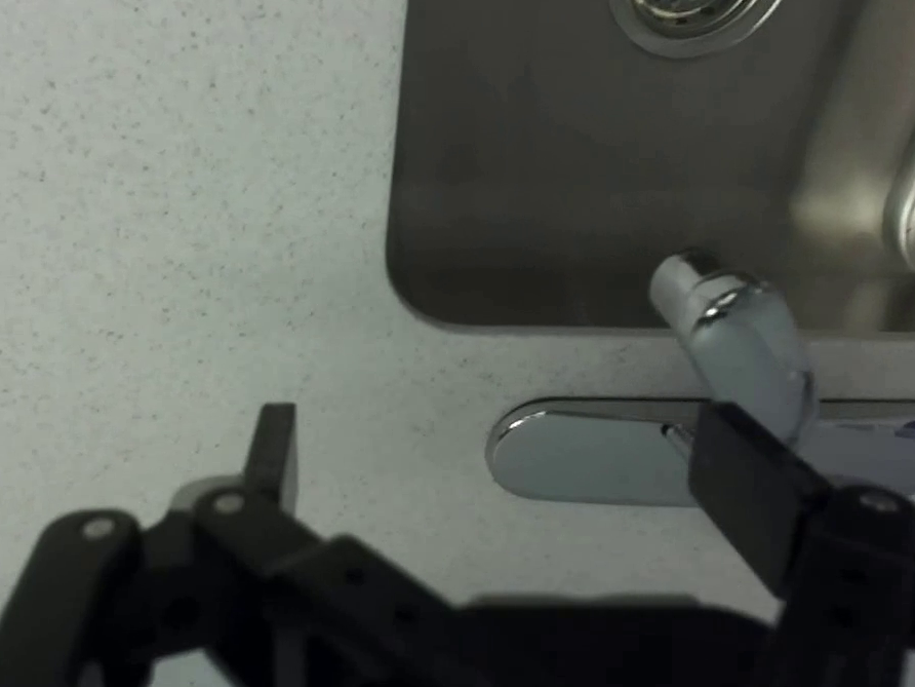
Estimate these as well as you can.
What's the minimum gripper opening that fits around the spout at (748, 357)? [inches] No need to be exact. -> 1
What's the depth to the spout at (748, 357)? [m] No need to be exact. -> 0.19
